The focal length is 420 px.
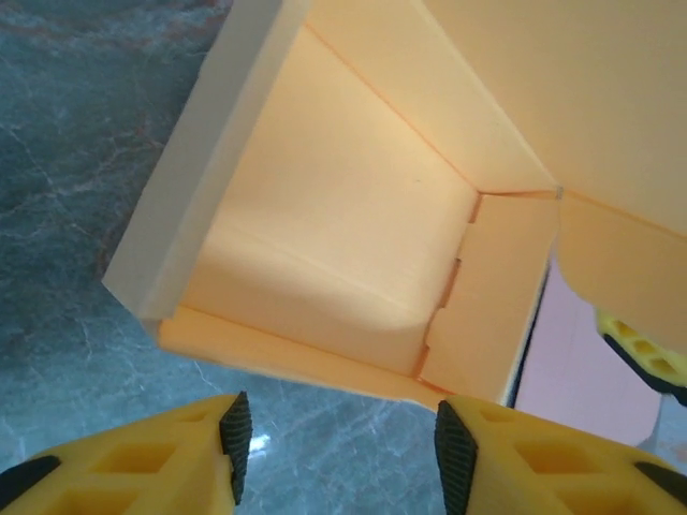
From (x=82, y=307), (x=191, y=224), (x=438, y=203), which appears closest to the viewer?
(x=191, y=224)

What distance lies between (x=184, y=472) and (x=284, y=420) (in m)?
0.10

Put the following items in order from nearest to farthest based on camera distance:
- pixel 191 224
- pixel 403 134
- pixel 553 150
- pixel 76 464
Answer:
pixel 76 464
pixel 191 224
pixel 553 150
pixel 403 134

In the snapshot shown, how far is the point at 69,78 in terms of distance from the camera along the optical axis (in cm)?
10.1

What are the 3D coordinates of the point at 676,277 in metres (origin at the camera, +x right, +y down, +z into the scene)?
(0.120, 0.007, 0.148)

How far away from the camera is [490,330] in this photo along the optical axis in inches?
7.38

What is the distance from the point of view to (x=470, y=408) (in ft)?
0.27

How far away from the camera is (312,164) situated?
0.15 m

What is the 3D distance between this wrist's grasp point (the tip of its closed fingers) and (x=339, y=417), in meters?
0.09

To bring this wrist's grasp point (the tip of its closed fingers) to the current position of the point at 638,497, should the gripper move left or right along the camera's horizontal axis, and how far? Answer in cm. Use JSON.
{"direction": "right", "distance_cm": 3.8}

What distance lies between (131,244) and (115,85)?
0.04 meters

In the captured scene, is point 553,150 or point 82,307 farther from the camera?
point 553,150

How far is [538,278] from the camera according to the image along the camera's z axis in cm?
18.0

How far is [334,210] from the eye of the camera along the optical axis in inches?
6.19

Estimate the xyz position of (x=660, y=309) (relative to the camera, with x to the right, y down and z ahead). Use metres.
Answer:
(0.118, 0.019, 0.152)

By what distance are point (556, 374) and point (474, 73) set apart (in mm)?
243

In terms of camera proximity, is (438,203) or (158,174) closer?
(158,174)

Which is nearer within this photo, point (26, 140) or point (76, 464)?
point (76, 464)

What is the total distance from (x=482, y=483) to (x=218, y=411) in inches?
1.89

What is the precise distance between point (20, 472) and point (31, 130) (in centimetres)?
7.6

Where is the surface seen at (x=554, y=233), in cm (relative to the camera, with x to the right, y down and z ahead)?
(9.3, -1.1, 18.1)

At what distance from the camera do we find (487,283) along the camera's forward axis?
0.641ft

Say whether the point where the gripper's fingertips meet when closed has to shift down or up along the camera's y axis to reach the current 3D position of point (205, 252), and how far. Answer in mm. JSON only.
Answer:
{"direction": "up", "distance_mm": 36}

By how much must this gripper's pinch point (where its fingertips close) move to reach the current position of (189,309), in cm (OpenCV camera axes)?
(-4.6, -1.9, 3.3)

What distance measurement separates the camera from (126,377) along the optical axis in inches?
4.68

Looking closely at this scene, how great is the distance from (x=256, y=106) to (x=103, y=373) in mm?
83

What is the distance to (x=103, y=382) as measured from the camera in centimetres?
11.5
